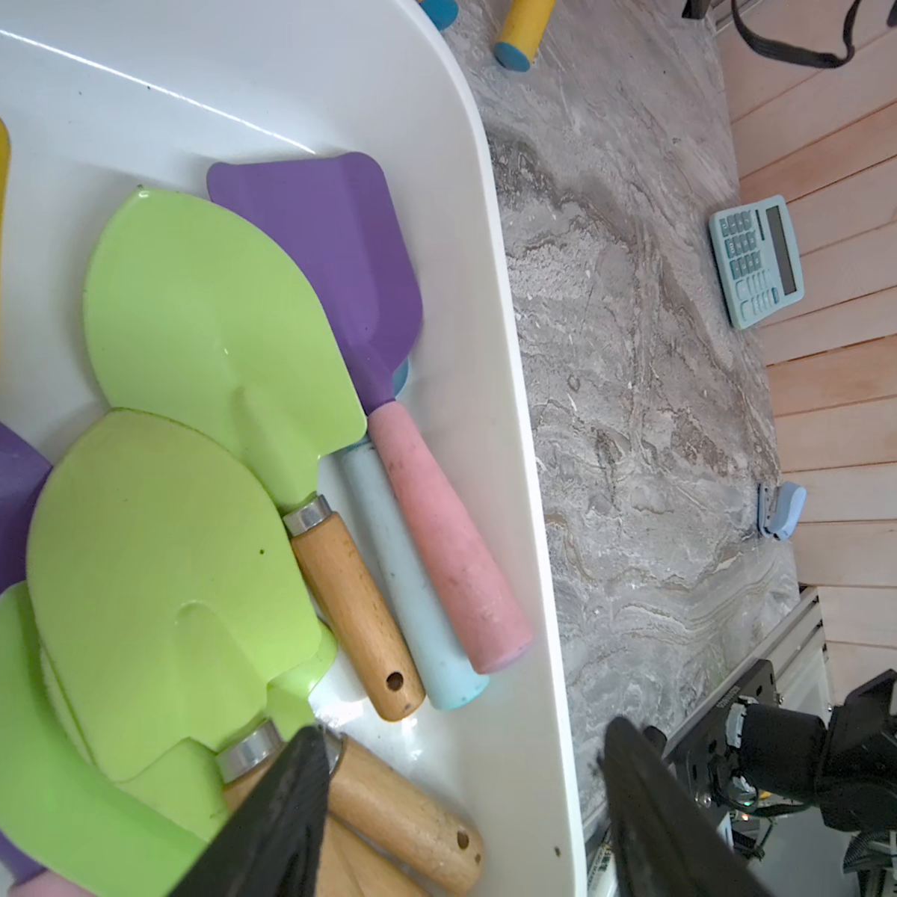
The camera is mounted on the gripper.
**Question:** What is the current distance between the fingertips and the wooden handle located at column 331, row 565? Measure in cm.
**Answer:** About 10.1 cm

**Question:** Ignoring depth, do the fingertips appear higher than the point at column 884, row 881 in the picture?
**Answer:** Yes

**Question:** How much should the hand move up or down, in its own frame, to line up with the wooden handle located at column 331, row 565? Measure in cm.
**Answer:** 2.7 cm down

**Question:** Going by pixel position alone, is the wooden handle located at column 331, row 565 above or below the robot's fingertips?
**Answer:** Above

